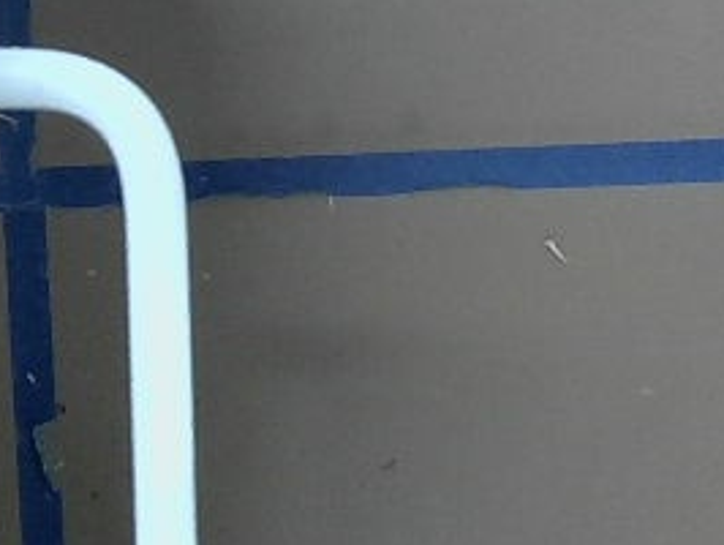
depth reading for the spot at (684, 341) ... 295 mm
the spot at (684, 535) / the spot at (205, 85) distance ... 151 mm
depth of the spot at (553, 295) ... 294 mm
the spot at (265, 126) distance from lens ... 288 mm
